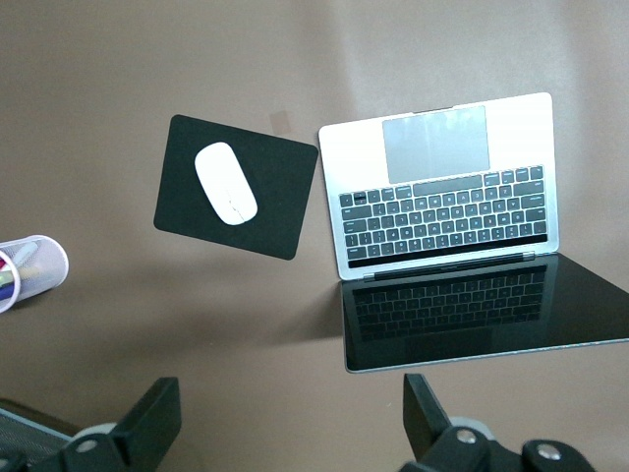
Width-wise, the trackpad located at [442, 143] comes in at 81 millimetres.
At its longest, the trackpad located at [442, 143] measures roughly 132 millimetres.
